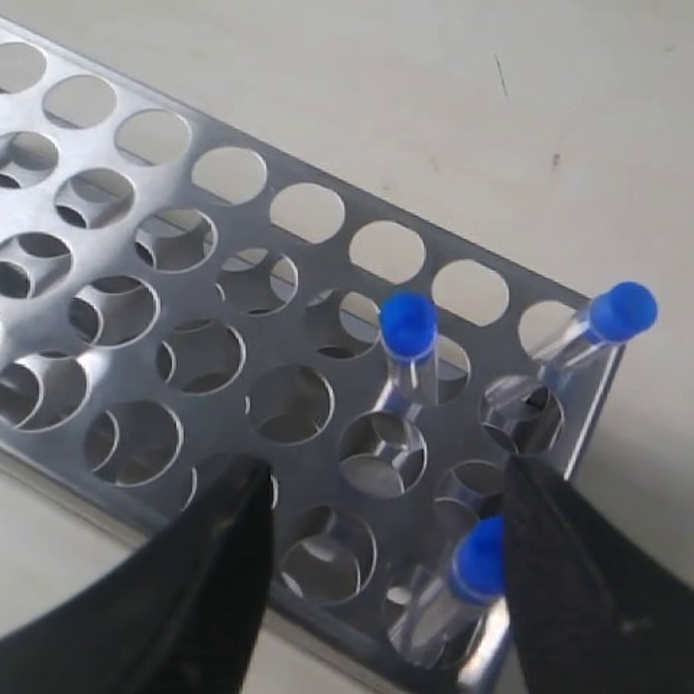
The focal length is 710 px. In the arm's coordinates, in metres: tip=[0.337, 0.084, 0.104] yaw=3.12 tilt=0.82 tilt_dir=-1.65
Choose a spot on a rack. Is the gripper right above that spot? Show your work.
Rack: at (109, 310)
Going straight down, the gripper lands at: (374, 549)
Offset right in the image: about -0.072 m
Offset up in the image: about 0.062 m
Image right, in the arm's axes = (cos(yaw), sin(yaw)) = (cos(3.12), sin(3.12)) = (-1.000, 0.022)
Image up, in the arm's axes = (-sin(yaw), cos(yaw)) = (-0.022, -1.000)
Move = offset right * image right + offset up * image up = -0.072 * (-1.000, 0.022) + 0.062 * (-0.022, -1.000) = (0.071, -0.064) m
New position = tip + move = (0.337, 0.084) + (0.071, -0.064) = (0.408, 0.020) m
Length of the move = sqrt(0.071^2 + (-0.064)^2) = 0.096 m
Lined up (within 0.02 m)? 0.096 >= 0.02, so no
